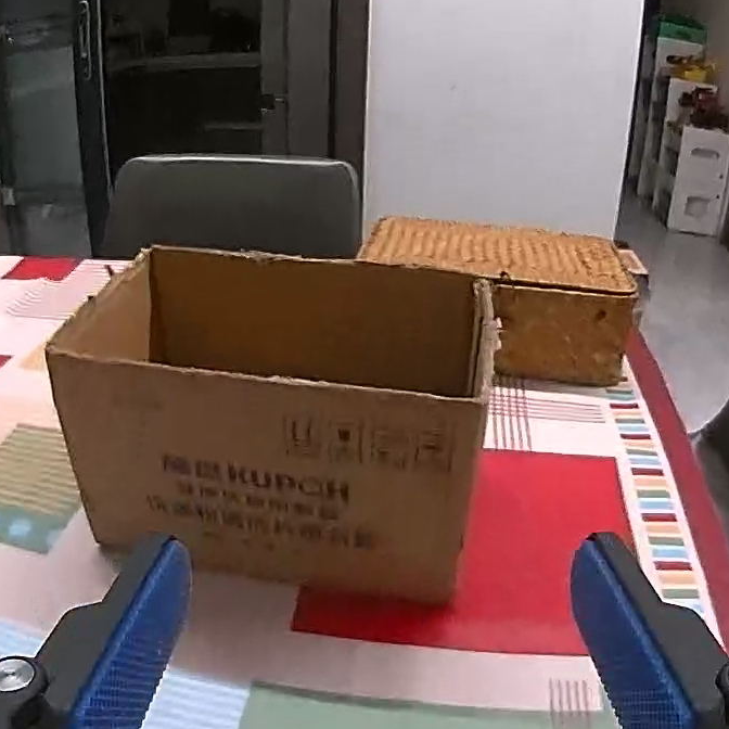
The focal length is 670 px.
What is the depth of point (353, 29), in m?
1.341
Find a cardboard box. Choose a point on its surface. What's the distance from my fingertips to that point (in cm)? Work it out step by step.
Where the fingertips would meet: pixel (386, 544), depth ≈ 12.9 cm
Cardboard box: pixel (290, 418), depth ≈ 31.6 cm
Forward = object depth - fingertip depth = 31.6 - 12.9 = 18.7 cm
Right of the fingertips ≈ -4.4 cm
Down from the fingertips ≈ -0.9 cm
Straight-line distance = √(forward² + right² + down²) = √(18.7² + (-4.4)² + (-0.9)²) = 19.2 cm
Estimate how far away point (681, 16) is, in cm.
357.3
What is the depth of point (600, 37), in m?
1.280
